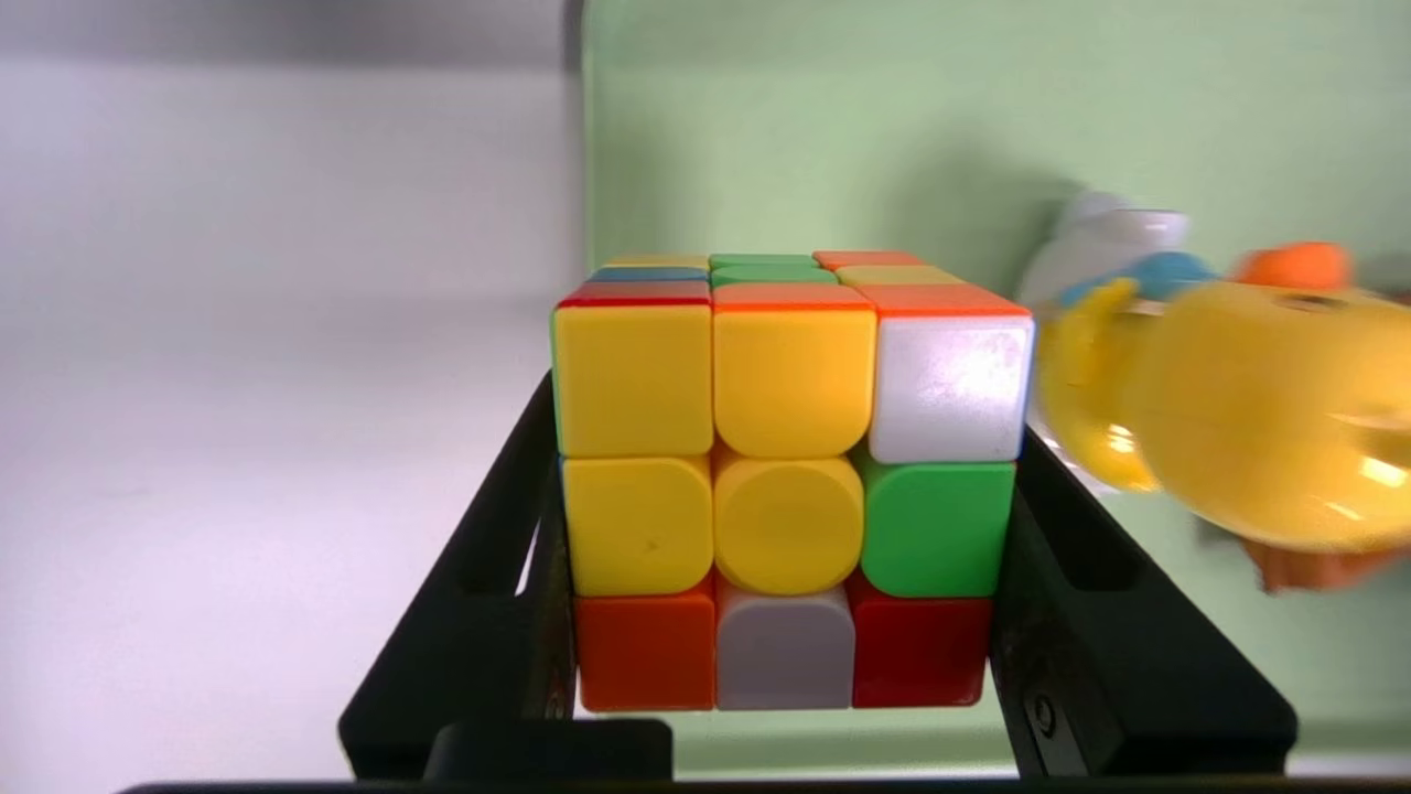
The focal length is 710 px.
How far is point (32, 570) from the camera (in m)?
0.23
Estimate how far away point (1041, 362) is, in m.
0.20
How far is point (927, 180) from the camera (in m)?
0.23
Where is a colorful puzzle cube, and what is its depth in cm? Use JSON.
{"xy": [788, 506], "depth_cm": 10.0}
